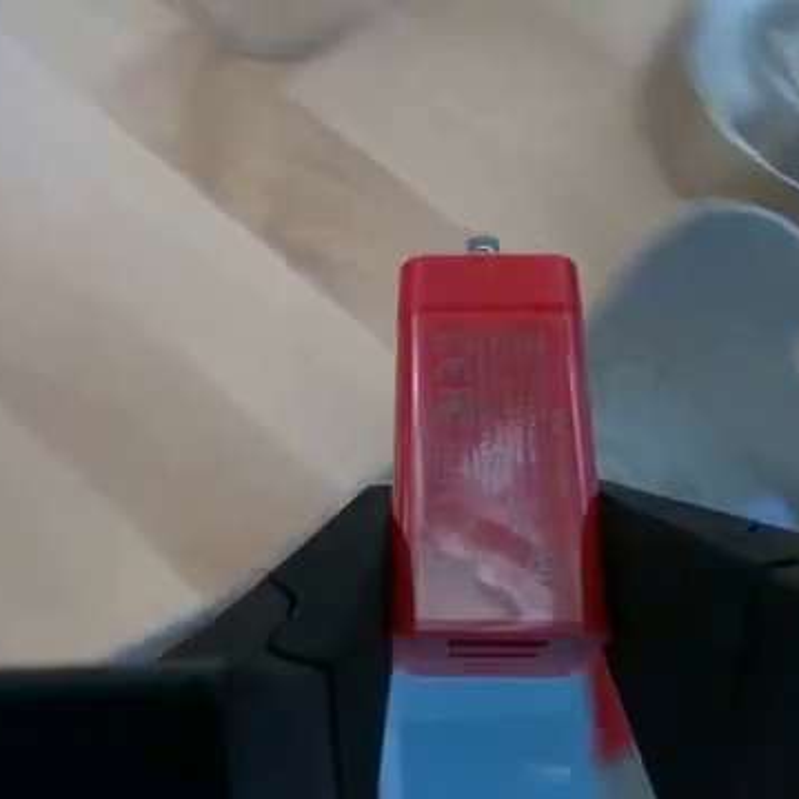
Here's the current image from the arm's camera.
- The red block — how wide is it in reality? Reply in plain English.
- From the image, the width of the red block is estimated at 2.5 cm.
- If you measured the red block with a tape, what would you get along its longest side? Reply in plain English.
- The overall length of the red block works out to 5.8 cm.
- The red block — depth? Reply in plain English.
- The red block lies at roughly 8.6 cm from the camera.
